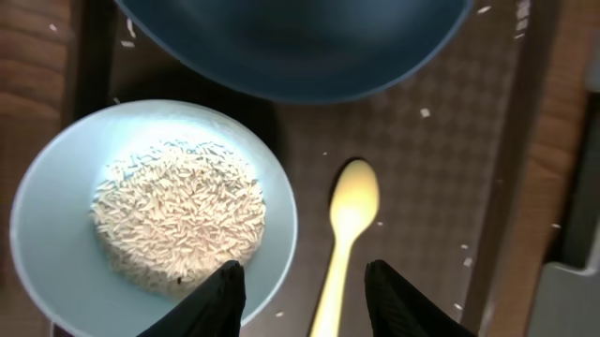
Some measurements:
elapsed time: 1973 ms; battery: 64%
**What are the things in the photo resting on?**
They are on a dark, textured surface like a tray or mat, with brown wood-like areas beside it.

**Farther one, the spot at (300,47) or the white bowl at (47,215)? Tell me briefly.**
I'd go with the spot at (300,47).

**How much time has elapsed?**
1973 ms

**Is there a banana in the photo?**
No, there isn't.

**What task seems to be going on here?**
The gripper seems to be reaching toward a bowl of rice-like grains and a spoon, perhaps to pick one up or scoop.

